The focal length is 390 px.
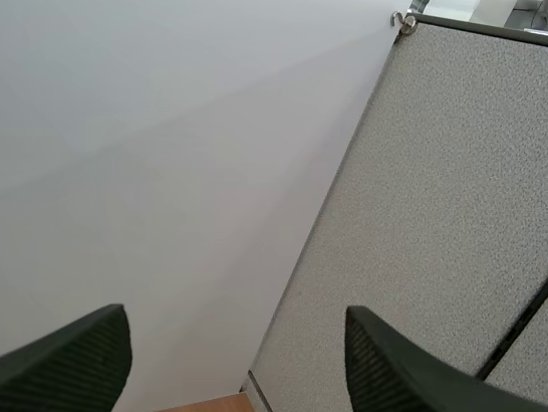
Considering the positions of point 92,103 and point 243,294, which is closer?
point 92,103

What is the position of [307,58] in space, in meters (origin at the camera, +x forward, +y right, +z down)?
(0.426, 0.037, -0.160)

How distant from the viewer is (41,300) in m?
0.42

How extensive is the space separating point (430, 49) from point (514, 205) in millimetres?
197

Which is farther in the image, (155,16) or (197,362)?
(197,362)

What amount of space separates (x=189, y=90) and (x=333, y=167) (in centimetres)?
22.4

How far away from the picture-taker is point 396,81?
464 millimetres

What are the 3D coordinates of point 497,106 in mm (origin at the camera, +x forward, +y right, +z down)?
(367, 214, -96)

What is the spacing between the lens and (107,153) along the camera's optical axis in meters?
0.38

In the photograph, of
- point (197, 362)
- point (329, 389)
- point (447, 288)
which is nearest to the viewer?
point (447, 288)

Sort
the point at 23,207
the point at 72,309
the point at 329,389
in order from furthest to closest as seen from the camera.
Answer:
the point at 329,389
the point at 72,309
the point at 23,207

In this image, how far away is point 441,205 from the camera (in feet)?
1.34

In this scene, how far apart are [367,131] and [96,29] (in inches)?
12.61

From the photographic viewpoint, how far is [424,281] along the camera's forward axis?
42.1 centimetres

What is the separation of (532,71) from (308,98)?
0.22 metres

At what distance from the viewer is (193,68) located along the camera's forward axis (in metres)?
0.38

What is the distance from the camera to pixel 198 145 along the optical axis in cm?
41.7

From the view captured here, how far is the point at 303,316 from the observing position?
0.58 m

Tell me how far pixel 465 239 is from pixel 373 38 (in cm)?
24.9

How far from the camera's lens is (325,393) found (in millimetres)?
532

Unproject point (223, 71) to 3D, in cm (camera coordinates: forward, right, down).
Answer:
(39.0, -5.0, -13.4)

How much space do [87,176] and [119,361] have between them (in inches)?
12.33

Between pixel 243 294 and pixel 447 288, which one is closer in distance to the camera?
pixel 447 288
